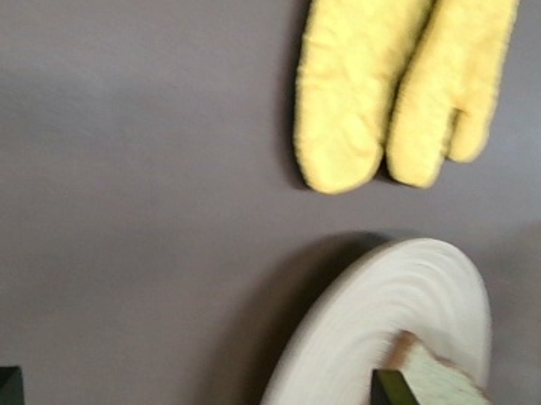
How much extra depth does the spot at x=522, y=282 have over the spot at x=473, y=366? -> Depth difference is 12.8 cm.
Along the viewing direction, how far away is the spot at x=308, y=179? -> Depth: 39.8 cm.
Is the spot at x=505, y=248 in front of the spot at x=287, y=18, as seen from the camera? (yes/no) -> No.
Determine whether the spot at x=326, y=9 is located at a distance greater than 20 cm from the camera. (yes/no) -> Yes.
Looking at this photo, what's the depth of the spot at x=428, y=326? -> Somewhere near 53.6 cm.
